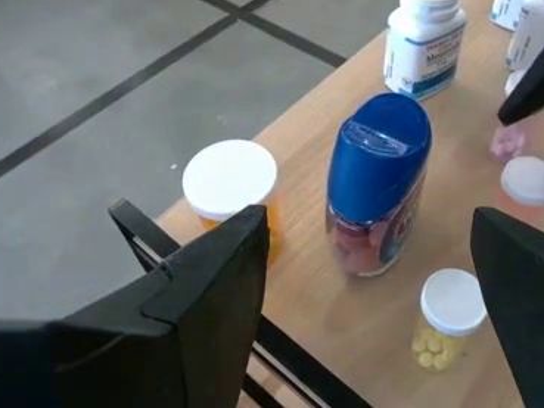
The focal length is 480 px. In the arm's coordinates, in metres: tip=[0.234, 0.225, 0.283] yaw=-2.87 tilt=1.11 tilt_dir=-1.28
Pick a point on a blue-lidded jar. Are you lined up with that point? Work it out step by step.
Blue-lidded jar: at (384, 137)
Where the gripper would land, going straight down: below the picture
Offset right in the picture ≈ 0.009 m
Offset up in the picture ≈ 0.090 m
Picture right, in the arm's axes = (cos(yaw), sin(yaw)) = (cos(-2.87), sin(-2.87)) = (-0.963, -0.268)
Picture up, in the arm's axes = (-sin(yaw), cos(yaw)) = (0.268, -0.963)
Move = offset right × picture right + offset up × picture up = 0.009 × (-0.963, -0.268) + 0.090 × (0.268, -0.963) = (0.015, -0.089) m
New position = tip + move = (0.234, 0.225) + (0.015, -0.089) = (0.249, 0.136) m
Distance to move = √(0.015² + (-0.089)²) = 0.090 m
Lined up (within 0.02 m)? 0.090 ≥ 0.02, so no
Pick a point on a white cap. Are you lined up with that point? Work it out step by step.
White cap: at (230, 174)
Where the gripper would land, going straight down: below the picture
Offset right in the picture ≈ -0.063 m
Offset up in the picture ≈ 0.087 m
Picture right, in the arm's axes = (cos(yaw), sin(yaw)) = (cos(-2.87), sin(-2.87)) = (-0.963, -0.268)
Picture up, in the arm's axes = (-sin(yaw), cos(yaw)) = (0.268, -0.963)
Move = offset right × picture right + offset up × picture up = -0.063 × (-0.963, -0.268) + 0.087 × (0.268, -0.963) = (0.084, -0.067) m
New position = tip + move = (0.234, 0.225) + (0.084, -0.067) = (0.318, 0.158) m
Distance to move = √(0.084² + (-0.067)²) = 0.107 m
Lined up (within 0.02 m)? 0.107 ≥ 0.02, so no
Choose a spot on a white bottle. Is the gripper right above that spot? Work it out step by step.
White bottle: at (426, 19)
Where the gripper would land, going straight down: below the picture
Offset right in the picture ≈ 0.046 m
Offset up in the picture ≈ 0.214 m
Picture right, in the arm's axes = (cos(yaw), sin(yaw)) = (cos(-2.87), sin(-2.87)) = (-0.963, -0.268)
Picture up, in the arm's axes = (-sin(yaw), cos(yaw)) = (0.268, -0.963)
Move = offset right × picture right + offset up × picture up = 0.046 × (-0.963, -0.268) + 0.214 × (0.268, -0.963) = (0.013, -0.218) m
New position = tip + move = (0.234, 0.225) + (0.013, -0.218) = (0.247, 0.007) m
Distance to move = √(0.013² + (-0.218)²) = 0.218 m
Lined up (within 0.02 m)? 0.218 ≥ 0.02, so no
